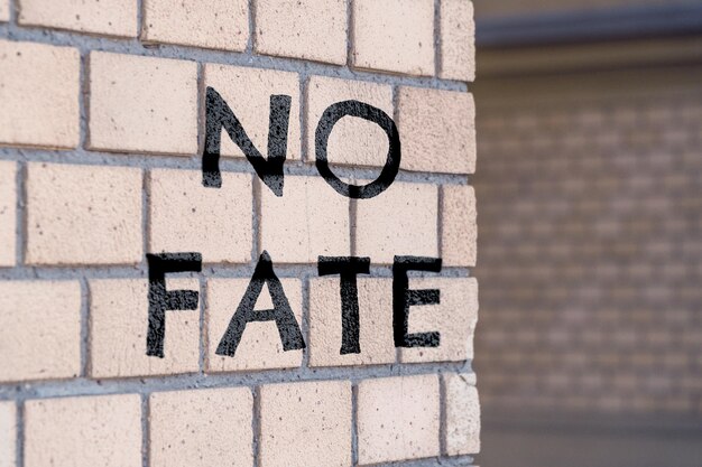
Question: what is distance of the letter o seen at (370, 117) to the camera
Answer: Roughly 177.7 centimeters.

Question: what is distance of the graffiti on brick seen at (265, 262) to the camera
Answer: Roughly 168.1 centimeters.

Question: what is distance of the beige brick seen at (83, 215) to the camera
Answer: Roughly 156.3 centimeters.

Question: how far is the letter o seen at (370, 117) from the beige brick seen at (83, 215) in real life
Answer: Best guess: 36.0 centimeters.

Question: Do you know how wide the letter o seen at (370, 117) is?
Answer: I'd say 10.6 centimeters.

